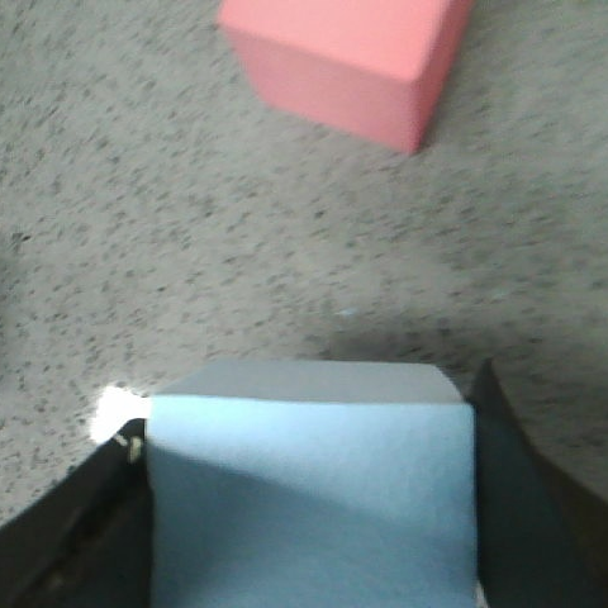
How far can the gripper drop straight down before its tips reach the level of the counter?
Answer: Approx. 10.3 centimeters.
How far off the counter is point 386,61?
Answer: Approx. 5.8 centimeters.
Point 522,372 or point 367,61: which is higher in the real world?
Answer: Point 367,61.
